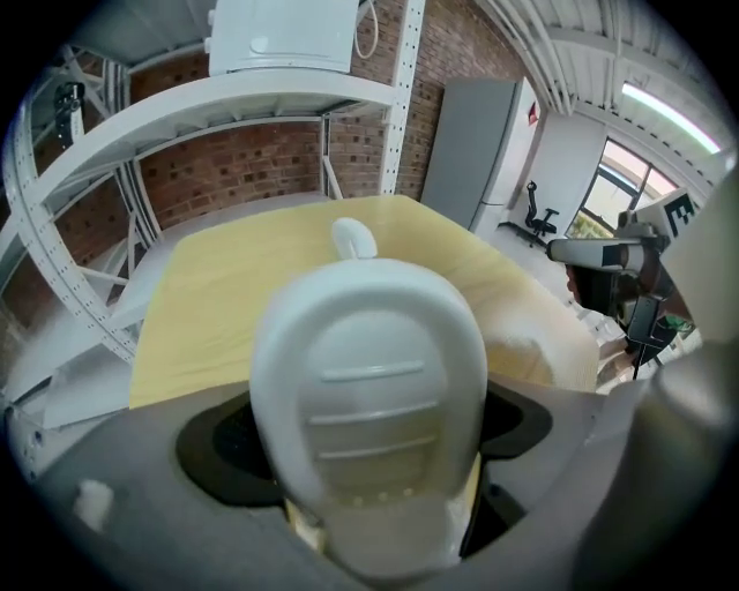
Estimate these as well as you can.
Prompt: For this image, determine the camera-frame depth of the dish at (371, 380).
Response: 7.2cm

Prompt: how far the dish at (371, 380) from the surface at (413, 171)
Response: 151.0cm

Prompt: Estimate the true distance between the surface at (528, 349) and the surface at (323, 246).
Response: 32.4cm

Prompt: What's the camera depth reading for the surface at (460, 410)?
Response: 7.3cm

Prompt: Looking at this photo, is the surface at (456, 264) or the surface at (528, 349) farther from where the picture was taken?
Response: the surface at (456, 264)

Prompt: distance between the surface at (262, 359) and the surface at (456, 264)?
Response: 28.5cm

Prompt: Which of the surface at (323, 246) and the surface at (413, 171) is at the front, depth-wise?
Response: the surface at (323, 246)

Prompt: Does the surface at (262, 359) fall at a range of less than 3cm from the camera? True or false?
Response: false

